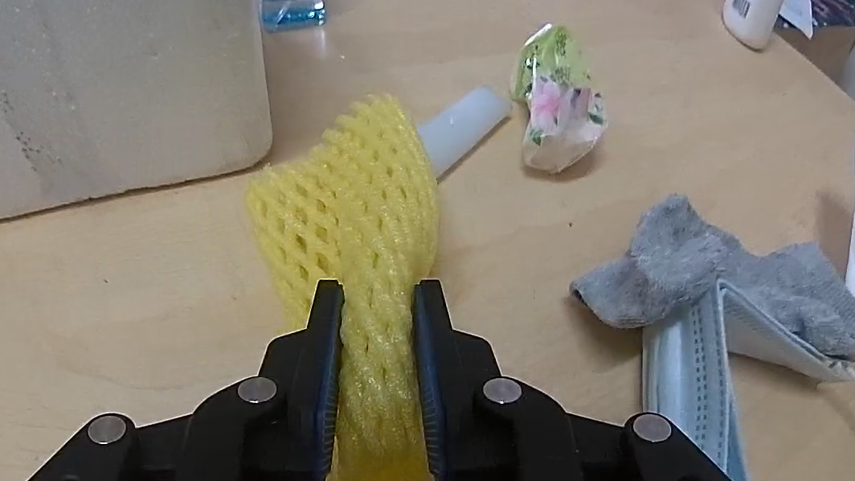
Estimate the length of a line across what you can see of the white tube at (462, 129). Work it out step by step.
Real span ~ 2.2 cm
Edges: (444, 109), (477, 145)
Span in pixels = sqrt((477 - 444)**2 + (145 - 109)**2) = 49 px
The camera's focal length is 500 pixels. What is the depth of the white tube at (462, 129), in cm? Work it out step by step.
Distance = focal length * real span / span in pixels = 500 * 2.2 / 49 = 22.4 cm
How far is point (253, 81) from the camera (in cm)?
18.0
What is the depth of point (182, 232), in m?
0.18
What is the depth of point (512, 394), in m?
0.08
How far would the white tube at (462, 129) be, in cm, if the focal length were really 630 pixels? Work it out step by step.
Distance = focal length * real span / span in pixels = 630 * 2.2 / 49 = 28.3 cm
